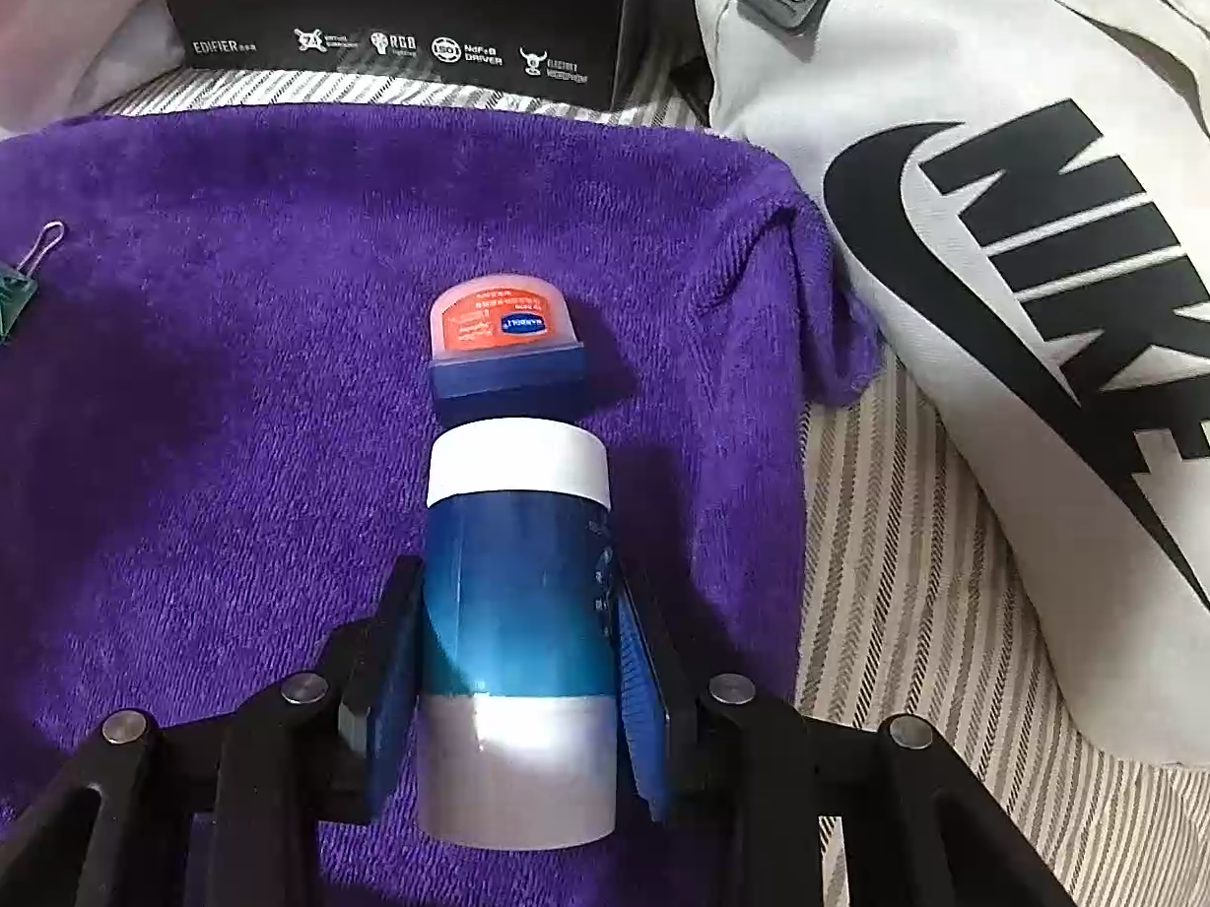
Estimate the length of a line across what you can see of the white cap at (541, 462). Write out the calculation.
True size ≈ 3.2 cm
Edge pixels: (430, 461), (607, 464)
Size in the image = √((607 - 430)² + (464 - 461)²) = 177 px
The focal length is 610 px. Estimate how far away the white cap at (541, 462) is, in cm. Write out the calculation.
Distance = focal length · true size / size in the image = 610 · 3.2 / 177 = 11.0 cm
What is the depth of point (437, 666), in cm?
9.1
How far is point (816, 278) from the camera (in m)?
0.12
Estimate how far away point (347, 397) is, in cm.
14.6
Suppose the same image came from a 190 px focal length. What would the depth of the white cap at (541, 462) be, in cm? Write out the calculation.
Distance = focal length · true size / size in the image = 190 · 3.2 / 177 = 3.4 cm
